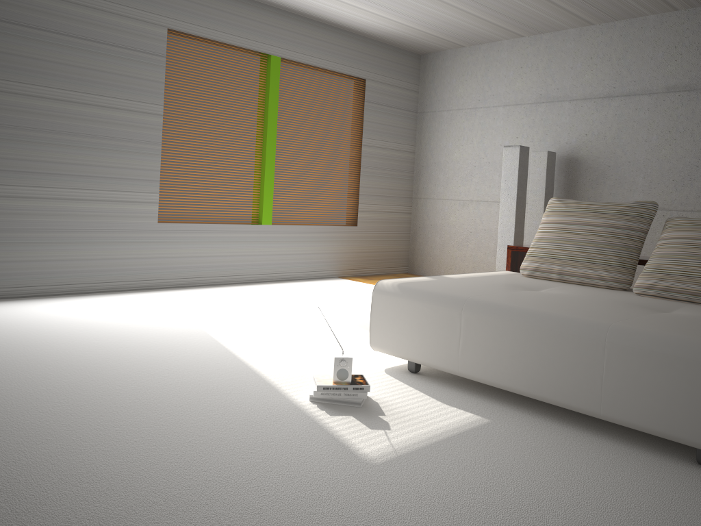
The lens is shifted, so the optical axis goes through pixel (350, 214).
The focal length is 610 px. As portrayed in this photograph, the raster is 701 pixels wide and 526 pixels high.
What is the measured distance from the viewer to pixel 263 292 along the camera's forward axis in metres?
6.24

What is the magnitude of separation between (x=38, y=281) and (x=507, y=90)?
5683 millimetres

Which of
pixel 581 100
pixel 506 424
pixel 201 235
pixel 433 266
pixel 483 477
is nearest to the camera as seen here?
pixel 483 477

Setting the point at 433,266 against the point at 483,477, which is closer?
the point at 483,477

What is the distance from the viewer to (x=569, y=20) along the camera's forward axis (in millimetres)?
6758

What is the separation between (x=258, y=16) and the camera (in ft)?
22.0

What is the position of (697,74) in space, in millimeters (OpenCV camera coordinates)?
(3482, -1408, 6078)

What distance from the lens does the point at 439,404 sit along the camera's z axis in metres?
3.06

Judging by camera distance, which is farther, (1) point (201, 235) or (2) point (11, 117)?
(1) point (201, 235)

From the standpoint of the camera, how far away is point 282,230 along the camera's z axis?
7.12m

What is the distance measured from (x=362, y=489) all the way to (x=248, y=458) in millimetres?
474

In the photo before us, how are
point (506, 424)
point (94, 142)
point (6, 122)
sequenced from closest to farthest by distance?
point (506, 424), point (6, 122), point (94, 142)

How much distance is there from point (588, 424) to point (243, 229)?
457cm

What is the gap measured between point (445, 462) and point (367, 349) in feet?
5.74

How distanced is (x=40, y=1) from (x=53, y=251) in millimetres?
2150

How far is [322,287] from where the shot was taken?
6.86 m

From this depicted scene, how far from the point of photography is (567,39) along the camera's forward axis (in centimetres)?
708

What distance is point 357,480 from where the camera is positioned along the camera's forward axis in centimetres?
217

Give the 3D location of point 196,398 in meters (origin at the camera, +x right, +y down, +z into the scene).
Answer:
(-0.74, 0.89, 2.93)

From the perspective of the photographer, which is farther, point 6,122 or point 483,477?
point 6,122

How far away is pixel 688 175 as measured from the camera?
6.11 meters

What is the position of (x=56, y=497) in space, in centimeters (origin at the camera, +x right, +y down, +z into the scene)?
(-94, 90, 194)

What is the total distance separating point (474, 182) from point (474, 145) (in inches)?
19.3
